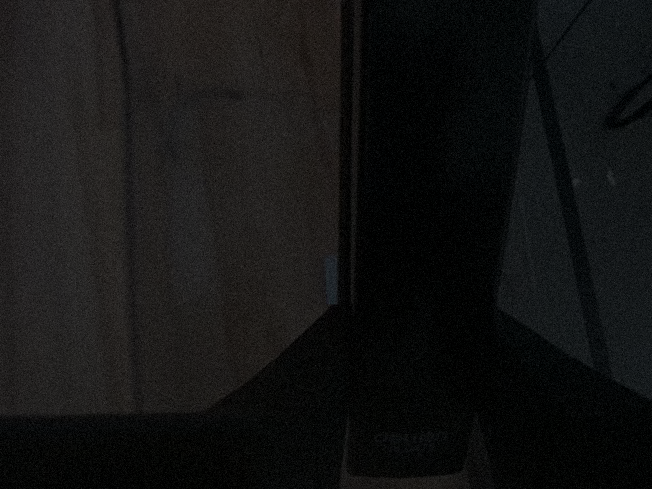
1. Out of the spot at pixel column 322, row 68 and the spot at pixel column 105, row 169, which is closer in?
spot at pixel column 105, row 169
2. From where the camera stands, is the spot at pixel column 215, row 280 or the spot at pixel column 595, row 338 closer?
spot at pixel column 215, row 280
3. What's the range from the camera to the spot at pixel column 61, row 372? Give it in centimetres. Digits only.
21.2
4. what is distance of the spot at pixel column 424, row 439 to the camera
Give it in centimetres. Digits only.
9.3
